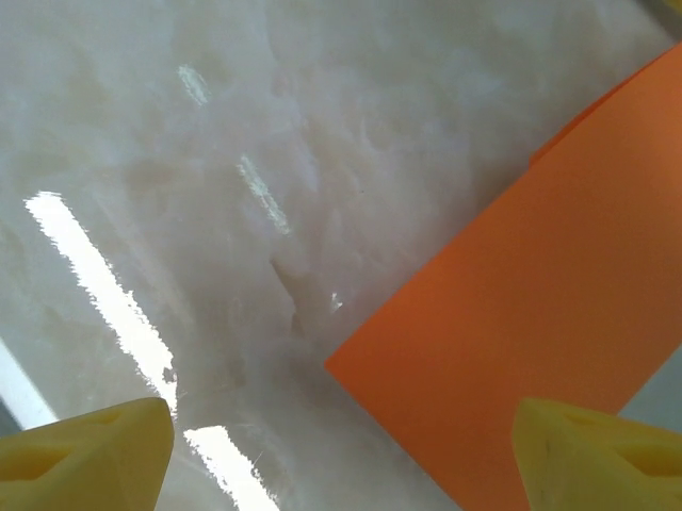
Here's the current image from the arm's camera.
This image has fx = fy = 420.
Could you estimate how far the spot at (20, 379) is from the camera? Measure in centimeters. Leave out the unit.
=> 13.1
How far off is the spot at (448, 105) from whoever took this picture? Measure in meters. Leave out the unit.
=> 0.147
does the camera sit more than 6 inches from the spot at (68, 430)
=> No
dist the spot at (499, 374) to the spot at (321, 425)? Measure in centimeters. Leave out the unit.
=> 6.1
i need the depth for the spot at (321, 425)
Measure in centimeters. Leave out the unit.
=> 14.2
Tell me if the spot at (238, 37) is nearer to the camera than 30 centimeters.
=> Yes
